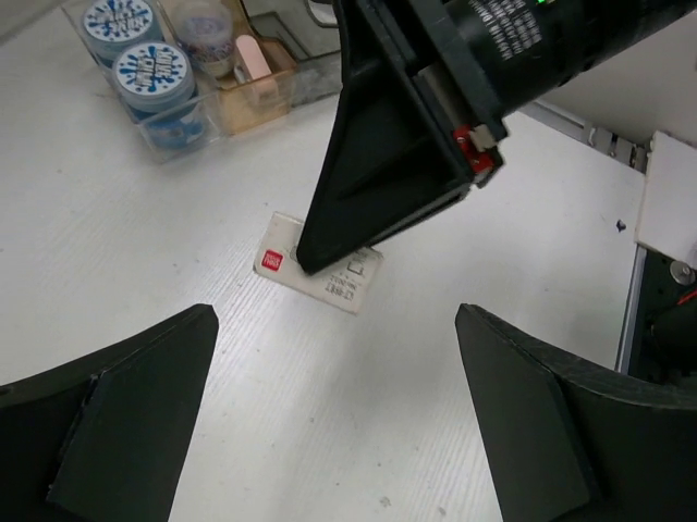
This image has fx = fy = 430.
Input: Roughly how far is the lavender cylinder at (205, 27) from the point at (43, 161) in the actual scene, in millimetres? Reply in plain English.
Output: Just about 200 mm.
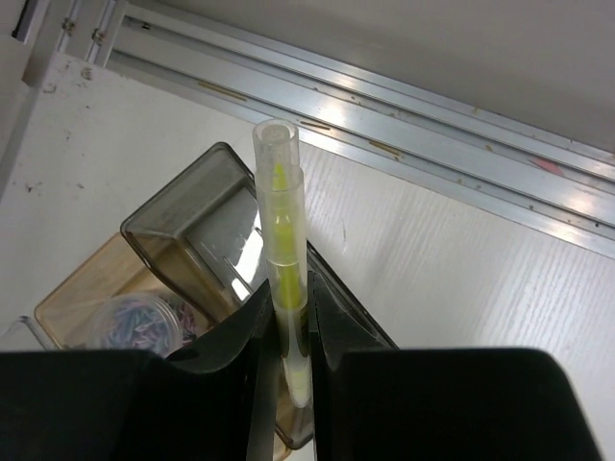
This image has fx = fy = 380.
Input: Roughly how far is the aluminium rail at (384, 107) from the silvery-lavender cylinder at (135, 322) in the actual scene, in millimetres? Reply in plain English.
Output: Just about 229 mm.
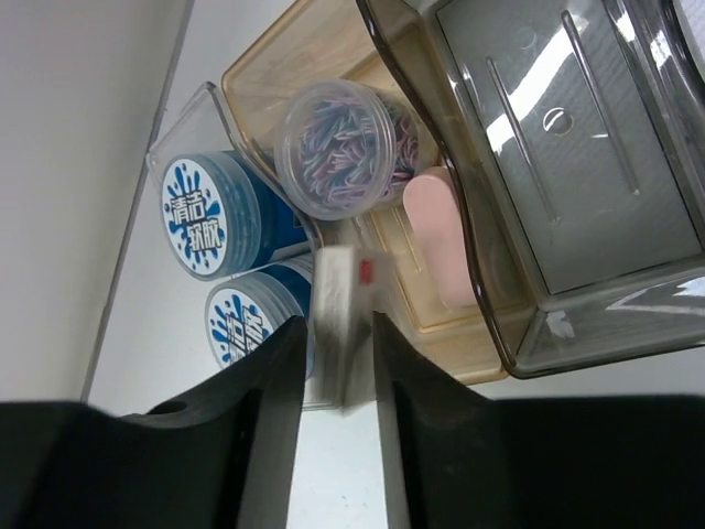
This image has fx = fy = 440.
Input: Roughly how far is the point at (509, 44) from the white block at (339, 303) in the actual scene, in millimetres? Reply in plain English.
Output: Just about 135 mm.
